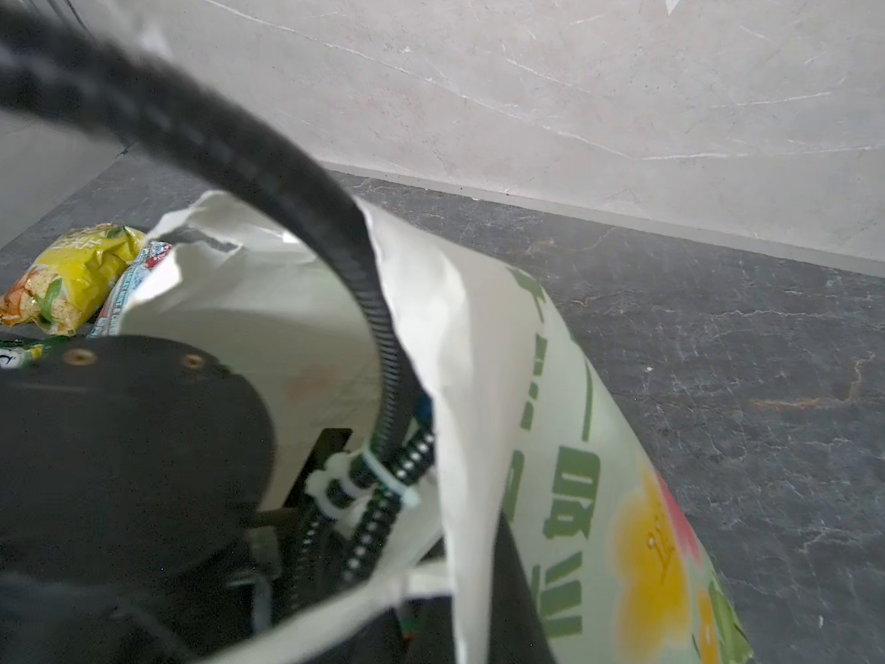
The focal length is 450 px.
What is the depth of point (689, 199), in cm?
46.7
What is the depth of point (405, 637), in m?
0.064
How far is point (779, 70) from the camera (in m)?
0.362
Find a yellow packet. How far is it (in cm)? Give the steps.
Position in the image: (61, 291)
Edge pixels: (39, 255), (97, 310)
Size in pixels = √((97 - 39)² + (310 - 255)²) = 80 px
True size ≈ 7.8 cm
Depth = focal length · true size / size in pixels = 450 · 7.8 / 80 = 43.9 cm
